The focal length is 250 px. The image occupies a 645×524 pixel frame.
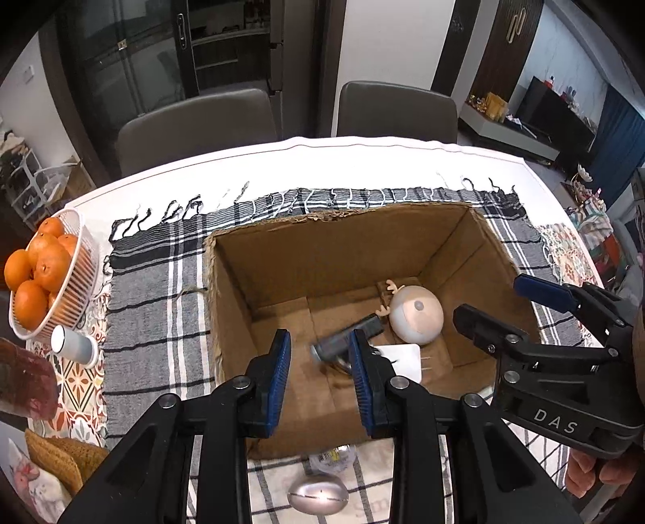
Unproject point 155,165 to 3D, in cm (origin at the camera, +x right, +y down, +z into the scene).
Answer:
(-37.2, -24.5, 43.1)

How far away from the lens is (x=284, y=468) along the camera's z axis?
8.08 inches

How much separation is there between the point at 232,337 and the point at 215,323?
3.2 cm

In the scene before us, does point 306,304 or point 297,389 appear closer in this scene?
point 297,389

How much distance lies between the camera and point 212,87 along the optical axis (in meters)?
2.184

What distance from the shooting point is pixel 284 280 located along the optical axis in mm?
237

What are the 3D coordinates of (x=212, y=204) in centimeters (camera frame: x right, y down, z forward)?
(-17.6, -11.4, 37.0)

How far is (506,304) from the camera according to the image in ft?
0.574

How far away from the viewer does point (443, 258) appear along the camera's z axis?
25.8cm

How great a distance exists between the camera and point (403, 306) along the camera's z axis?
25.8cm

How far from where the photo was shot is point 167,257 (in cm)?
31.6

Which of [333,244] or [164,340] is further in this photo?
[164,340]

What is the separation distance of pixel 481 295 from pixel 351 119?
496mm

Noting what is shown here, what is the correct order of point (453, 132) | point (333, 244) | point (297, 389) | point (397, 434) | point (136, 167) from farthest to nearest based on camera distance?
point (453, 132), point (136, 167), point (297, 389), point (333, 244), point (397, 434)

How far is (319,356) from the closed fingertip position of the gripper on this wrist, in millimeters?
123

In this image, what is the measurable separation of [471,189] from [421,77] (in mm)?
1139

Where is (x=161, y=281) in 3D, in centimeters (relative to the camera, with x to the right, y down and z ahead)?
(-22.2, 1.0, 29.8)

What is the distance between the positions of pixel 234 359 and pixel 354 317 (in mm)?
170

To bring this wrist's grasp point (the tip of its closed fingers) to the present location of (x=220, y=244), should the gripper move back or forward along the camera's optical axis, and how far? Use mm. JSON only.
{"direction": "forward", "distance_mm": 35}

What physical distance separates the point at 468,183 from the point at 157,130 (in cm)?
69.6

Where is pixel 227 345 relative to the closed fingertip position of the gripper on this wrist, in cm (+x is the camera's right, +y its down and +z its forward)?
(-5.6, 0.9, 1.0)

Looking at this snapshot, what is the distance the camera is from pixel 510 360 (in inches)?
3.04

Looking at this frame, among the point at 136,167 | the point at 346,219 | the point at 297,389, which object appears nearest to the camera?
the point at 346,219

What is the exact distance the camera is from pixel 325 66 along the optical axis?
921mm

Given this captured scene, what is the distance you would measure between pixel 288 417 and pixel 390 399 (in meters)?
0.199

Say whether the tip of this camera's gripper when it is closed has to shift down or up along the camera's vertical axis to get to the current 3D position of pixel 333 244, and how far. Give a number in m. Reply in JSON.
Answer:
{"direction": "up", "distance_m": 0.059}

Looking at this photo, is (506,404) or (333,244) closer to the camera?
(506,404)
